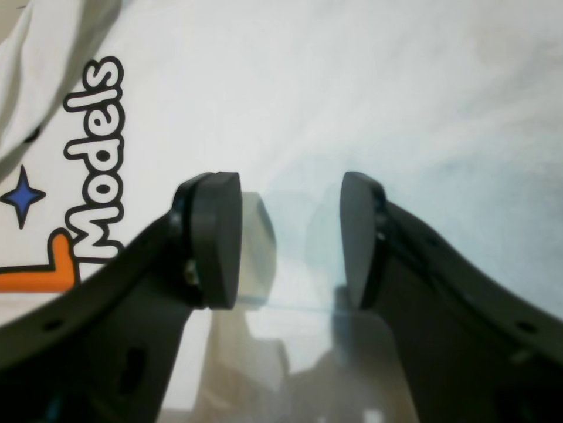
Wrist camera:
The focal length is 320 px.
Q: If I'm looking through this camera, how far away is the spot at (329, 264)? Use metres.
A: I'd say 0.133 metres.
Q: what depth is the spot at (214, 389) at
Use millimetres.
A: 141 millimetres, roughly.
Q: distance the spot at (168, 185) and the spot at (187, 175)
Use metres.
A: roughly 0.011 metres
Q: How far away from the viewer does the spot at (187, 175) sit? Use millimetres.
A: That's 155 millimetres.
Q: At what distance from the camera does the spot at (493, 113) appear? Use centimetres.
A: It's roughly 11.8 centimetres from the lens.
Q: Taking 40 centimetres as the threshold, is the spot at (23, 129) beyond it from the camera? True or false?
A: false
